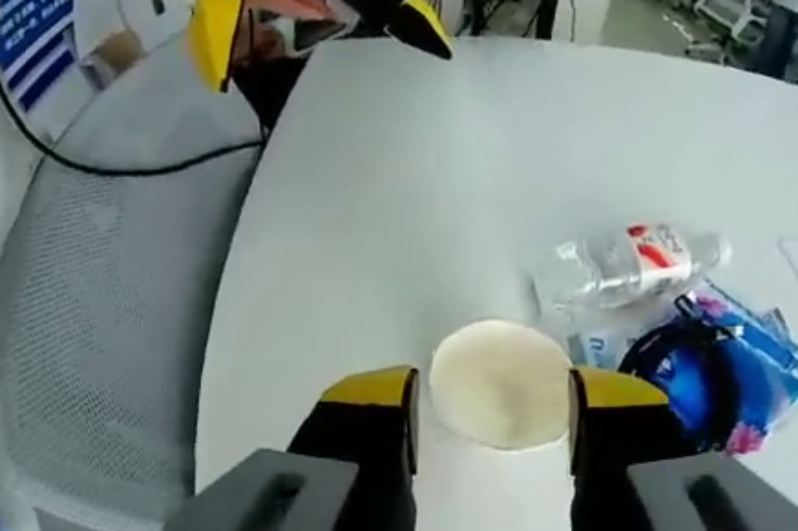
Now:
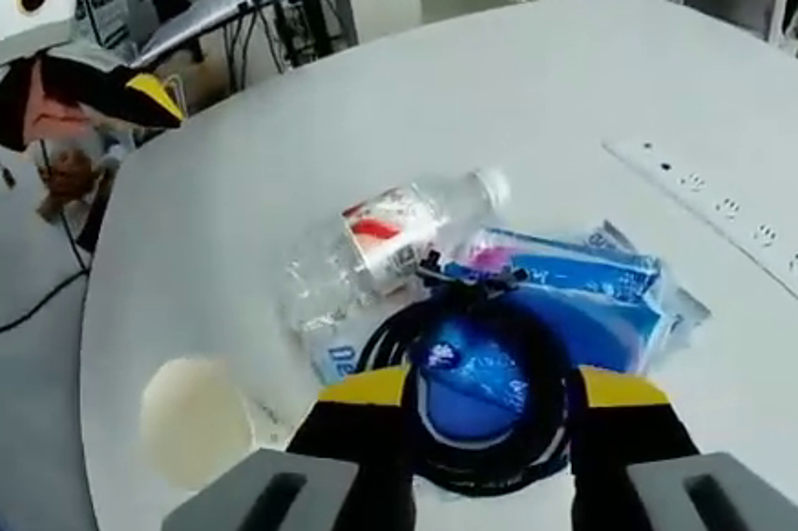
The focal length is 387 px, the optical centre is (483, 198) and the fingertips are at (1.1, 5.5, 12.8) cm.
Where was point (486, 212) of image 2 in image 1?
[709, 267]
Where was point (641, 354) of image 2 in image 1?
[782, 412]
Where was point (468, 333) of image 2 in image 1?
[684, 356]
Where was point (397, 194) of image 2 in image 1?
[670, 232]
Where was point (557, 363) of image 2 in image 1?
[733, 399]
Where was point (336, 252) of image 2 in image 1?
[615, 259]
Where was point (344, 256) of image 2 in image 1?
[625, 267]
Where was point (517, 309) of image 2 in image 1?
[723, 352]
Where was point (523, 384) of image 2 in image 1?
[703, 406]
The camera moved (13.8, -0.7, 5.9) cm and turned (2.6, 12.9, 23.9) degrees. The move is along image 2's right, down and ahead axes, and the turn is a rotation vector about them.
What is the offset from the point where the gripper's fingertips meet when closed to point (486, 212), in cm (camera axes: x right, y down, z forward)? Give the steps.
Same point in image 1: (709, 267)
Lens distortion: too large to triangulate
Estimated depth ≈ 27.0 cm
Right of the camera = (x − centre x) × depth / focal length = (486 − 483) × 27.0 / 387 = 0.2 cm
Down from the camera = (y − centre y) × depth / focal length = (212 − 198) × 27.0 / 387 = 1.0 cm
Offset = (right, down, depth) − fingertips = (0.2, 1.0, 27.0) − (1.1, 5.5, 12.8) = (-0.9, -4.5, 14.2) cm
If I closed now, would that point be between the fingertips? no
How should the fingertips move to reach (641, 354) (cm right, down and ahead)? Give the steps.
Same point in image 1: (782, 412)
Lens distortion: too large to triangulate
Estimated depth ≈ 16.6 cm
Right of the camera ≈ 7.7 cm
Down from the camera ≈ 7.7 cm
Offset = (right, down, depth) − fingertips = (7.7, 7.7, 16.6) − (1.1, 5.5, 12.8) = (6.6, 2.2, 3.8) cm
If I closed now, would that point be between the fingertips? no
